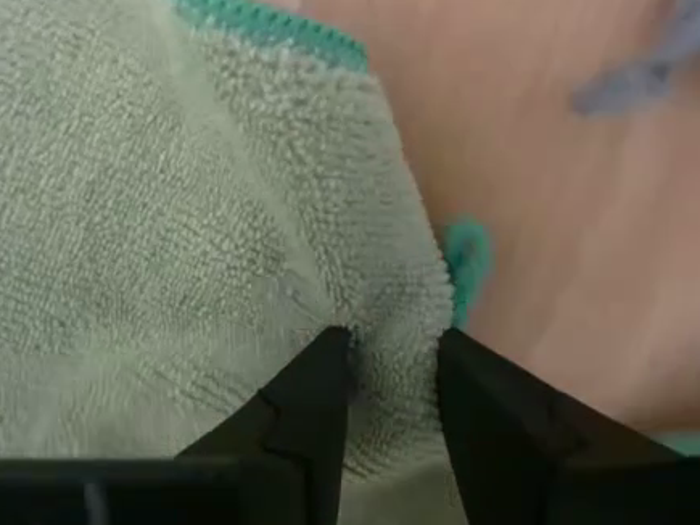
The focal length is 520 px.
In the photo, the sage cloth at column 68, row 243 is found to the left of the gripper.
